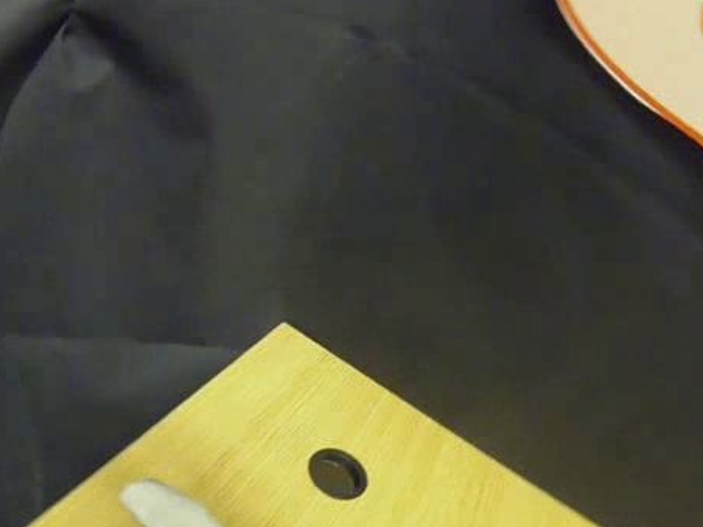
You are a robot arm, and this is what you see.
closer to camera: point (372, 288) or point (682, 296)?
I'd say point (682, 296).
Tell me how far into the scene point (199, 139) sits, measured from the camera. I need it in centimeters.
43.4 cm from the camera.
Check which of point (363, 515) and point (299, 190) is farther from the camera.
I'd go with point (299, 190).
what is distance of point (285, 457) to the camera
I need it in centimeters.
Around 40.2 cm.
Tell me how far into the scene point (619, 367) sits, measured from the camera. I need it in centimeters.
It's about 40.2 cm away.
Point (285, 457) from point (372, 288), distance, in centimeters?
Best guess: 19.7 cm.
